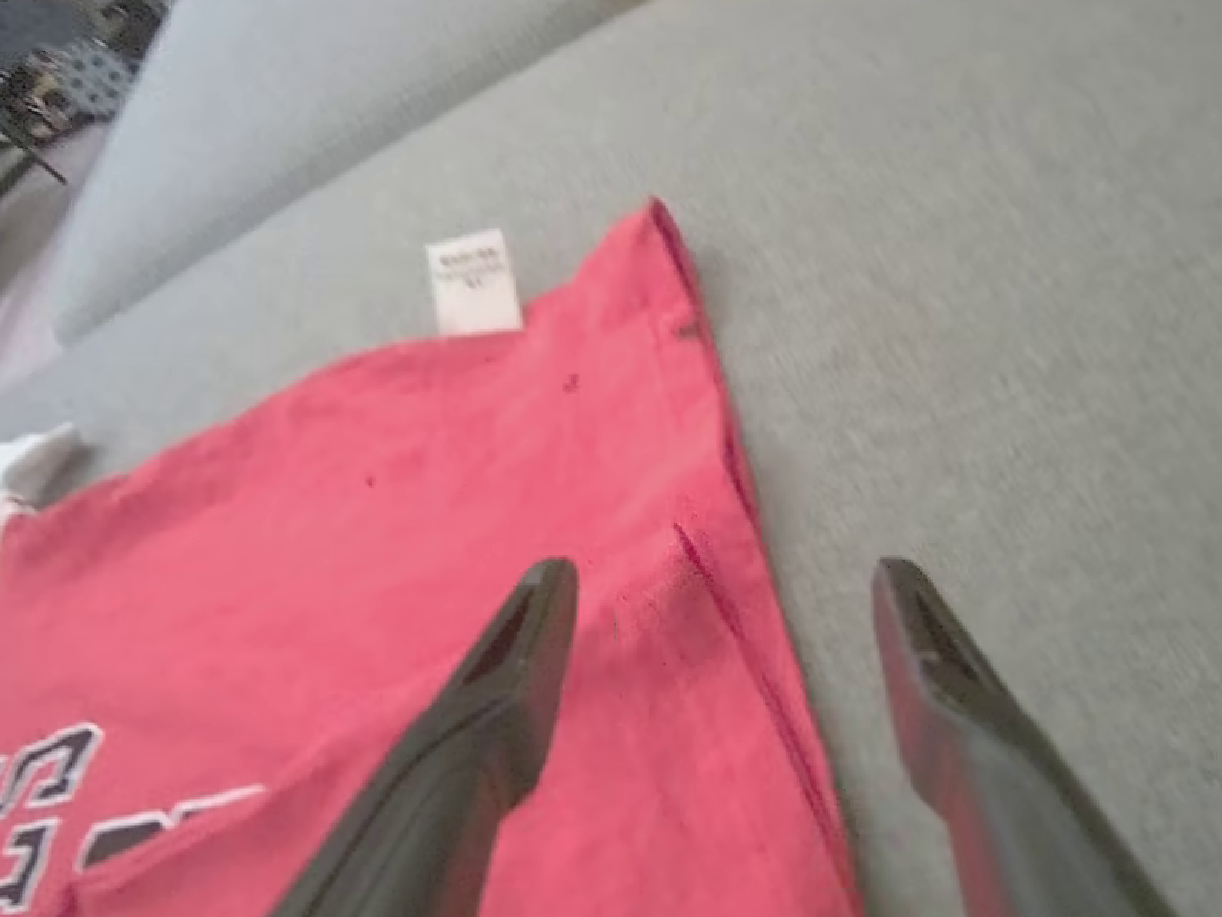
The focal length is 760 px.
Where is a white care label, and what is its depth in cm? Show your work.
Position in the image: (476, 297)
Opposite edges: (466, 236), (481, 332)
Size in the image = sqrt((481 - 466)**2 + (332 - 236)**2) = 97 px
True size ~ 3.2 cm
Depth = focal length * true size / size in the image = 760 * 3.2 / 97 = 25.1 cm
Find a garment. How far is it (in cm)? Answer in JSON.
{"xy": [79, 766], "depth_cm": 23.4}
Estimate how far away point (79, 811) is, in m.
0.226
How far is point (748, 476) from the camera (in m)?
0.195
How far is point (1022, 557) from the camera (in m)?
0.167
